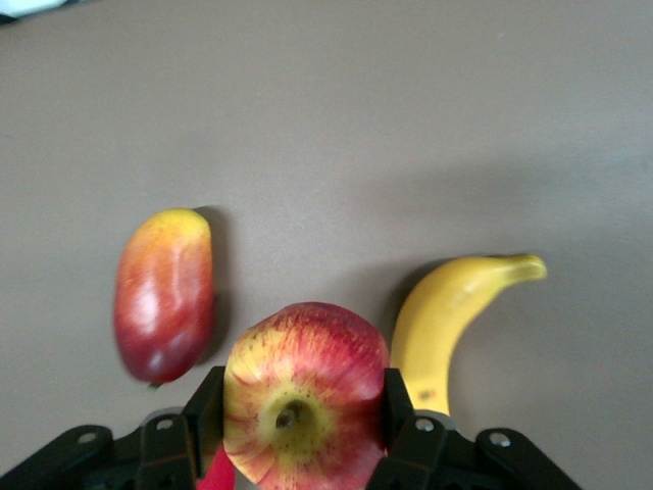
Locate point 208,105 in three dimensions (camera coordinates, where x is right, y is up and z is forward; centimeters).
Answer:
(-8.9, 10.5, 28.8)

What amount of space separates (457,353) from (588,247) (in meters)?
0.113

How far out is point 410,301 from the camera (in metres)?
0.257

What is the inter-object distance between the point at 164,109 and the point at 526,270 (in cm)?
27.7

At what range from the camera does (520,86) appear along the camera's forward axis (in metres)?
0.261

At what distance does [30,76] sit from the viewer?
0.995 ft

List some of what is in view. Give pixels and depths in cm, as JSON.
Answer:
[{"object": "apple", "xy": [301, 394], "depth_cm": 13.3}]

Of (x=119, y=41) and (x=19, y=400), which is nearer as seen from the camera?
(x=119, y=41)

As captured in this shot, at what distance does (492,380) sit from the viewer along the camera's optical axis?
10.96 inches

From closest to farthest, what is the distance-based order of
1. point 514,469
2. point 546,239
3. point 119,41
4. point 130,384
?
point 514,469 → point 546,239 → point 119,41 → point 130,384

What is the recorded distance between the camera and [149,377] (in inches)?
10.36

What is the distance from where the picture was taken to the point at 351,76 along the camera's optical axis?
0.274 metres

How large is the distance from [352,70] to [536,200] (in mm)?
154

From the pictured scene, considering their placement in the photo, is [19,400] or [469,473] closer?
[469,473]

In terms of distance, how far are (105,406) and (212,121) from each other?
243 mm

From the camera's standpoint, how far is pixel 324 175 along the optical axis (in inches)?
11.10

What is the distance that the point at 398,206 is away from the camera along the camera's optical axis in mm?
277

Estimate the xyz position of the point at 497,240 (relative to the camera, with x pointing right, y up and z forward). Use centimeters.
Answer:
(11.5, 0.6, 27.0)
